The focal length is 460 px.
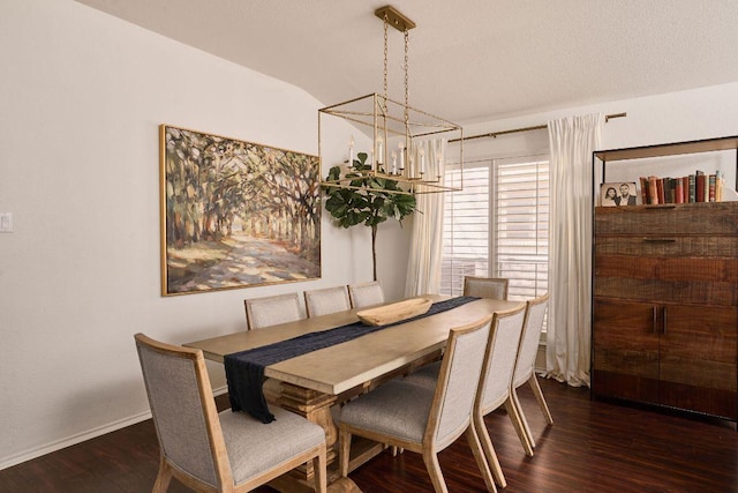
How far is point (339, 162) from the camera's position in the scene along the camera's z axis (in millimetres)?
4969

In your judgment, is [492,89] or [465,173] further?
[465,173]

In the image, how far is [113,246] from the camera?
3057 millimetres

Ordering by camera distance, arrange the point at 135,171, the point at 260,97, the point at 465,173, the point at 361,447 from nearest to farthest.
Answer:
the point at 361,447 < the point at 135,171 < the point at 260,97 < the point at 465,173

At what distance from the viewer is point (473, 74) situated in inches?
153

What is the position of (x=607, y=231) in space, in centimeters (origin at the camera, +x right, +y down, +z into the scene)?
(190, -12, 363)

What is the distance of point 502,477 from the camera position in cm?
237

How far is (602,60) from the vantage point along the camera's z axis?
346 centimetres

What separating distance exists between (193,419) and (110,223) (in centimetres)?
192

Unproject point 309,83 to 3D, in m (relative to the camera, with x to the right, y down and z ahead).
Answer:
(-0.56, -1.52, 4.27)

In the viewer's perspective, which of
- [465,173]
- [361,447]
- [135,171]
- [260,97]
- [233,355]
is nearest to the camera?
[233,355]

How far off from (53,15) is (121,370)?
228cm

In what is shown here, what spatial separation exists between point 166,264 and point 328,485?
194 centimetres

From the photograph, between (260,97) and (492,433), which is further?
(260,97)

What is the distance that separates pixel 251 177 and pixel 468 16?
2098 mm

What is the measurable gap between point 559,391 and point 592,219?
4.89 feet

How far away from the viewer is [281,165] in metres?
4.19

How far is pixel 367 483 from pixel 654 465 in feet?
5.44

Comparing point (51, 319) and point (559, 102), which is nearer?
point (51, 319)

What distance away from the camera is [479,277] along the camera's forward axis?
169 inches

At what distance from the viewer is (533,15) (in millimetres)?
3010

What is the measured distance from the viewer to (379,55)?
364 cm

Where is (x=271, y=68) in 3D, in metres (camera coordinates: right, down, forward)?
(-0.84, -1.53, 3.93)
